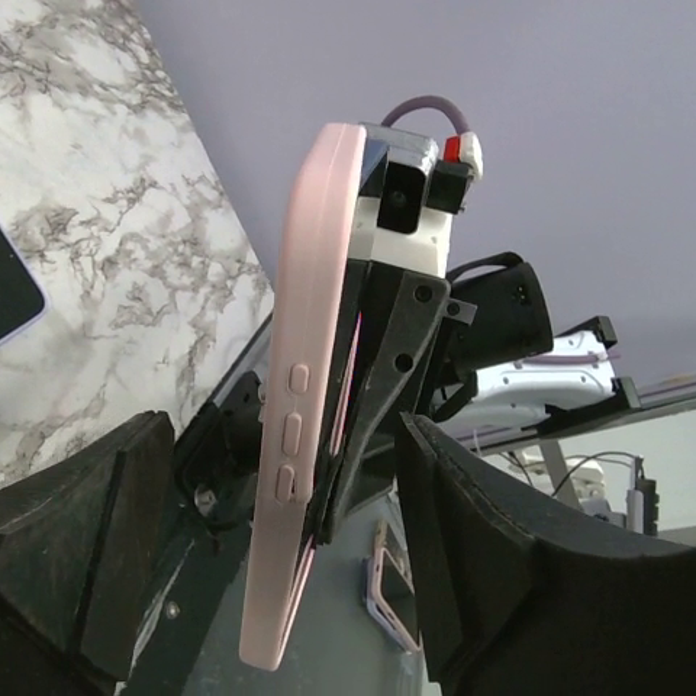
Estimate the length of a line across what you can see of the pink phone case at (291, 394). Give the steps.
Real size ≈ 1.1 cm
Opposite edges: (267, 391), (323, 398)
Size in pixels = √((323 - 267)² + (398 - 391)²) = 56 px
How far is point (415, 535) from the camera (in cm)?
12.1
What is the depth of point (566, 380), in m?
0.472
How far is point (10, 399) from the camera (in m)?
0.361
